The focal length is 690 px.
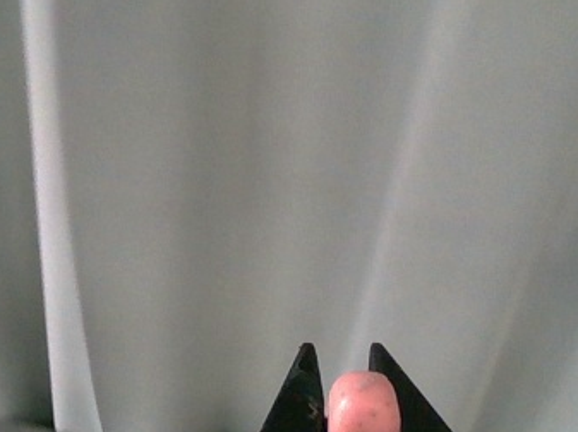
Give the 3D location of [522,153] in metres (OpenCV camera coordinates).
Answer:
(0.105, -0.028, 0.310)

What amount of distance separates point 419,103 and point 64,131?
0.174 m

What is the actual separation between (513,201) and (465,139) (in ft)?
0.138

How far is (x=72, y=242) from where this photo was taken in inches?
15.10

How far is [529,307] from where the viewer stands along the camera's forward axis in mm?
371

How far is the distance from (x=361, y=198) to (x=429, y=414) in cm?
29.3

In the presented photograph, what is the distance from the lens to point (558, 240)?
34.3 cm

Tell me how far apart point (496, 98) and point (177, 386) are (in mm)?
297

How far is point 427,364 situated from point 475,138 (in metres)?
0.152

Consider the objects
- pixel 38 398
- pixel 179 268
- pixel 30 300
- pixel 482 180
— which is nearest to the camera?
pixel 482 180

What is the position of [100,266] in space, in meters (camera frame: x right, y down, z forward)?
(-0.110, 0.029, 0.395)

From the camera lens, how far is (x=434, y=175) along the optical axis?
1.065 ft

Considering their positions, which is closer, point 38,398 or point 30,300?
point 30,300

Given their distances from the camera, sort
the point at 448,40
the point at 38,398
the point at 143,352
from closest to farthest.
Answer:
the point at 448,40, the point at 143,352, the point at 38,398

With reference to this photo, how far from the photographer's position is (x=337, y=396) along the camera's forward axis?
0.268ft

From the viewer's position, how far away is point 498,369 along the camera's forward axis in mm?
403

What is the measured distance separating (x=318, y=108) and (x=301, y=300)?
13.8 cm

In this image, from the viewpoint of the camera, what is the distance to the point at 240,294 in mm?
428

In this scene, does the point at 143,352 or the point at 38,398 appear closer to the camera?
the point at 143,352

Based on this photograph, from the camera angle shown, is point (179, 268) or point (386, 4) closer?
point (386, 4)

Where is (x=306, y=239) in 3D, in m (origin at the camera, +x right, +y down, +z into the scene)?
(0.010, 0.014, 0.402)

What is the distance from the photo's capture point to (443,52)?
299 mm

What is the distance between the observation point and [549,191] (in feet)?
1.057
